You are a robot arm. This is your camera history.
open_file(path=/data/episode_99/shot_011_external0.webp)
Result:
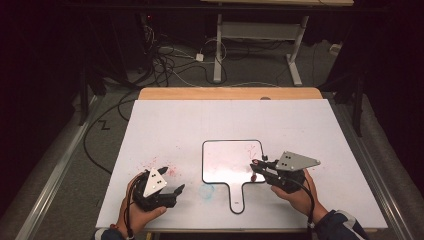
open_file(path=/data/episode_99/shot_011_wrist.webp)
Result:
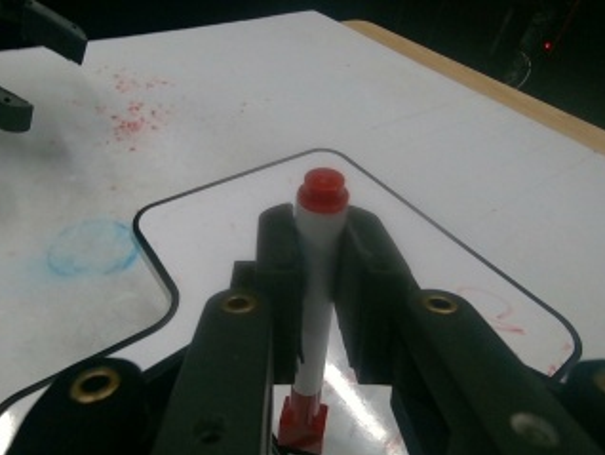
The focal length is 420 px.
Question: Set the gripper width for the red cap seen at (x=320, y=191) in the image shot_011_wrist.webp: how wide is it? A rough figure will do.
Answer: ~1 cm

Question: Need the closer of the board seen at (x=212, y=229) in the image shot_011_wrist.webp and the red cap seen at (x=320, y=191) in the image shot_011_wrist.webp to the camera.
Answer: the red cap

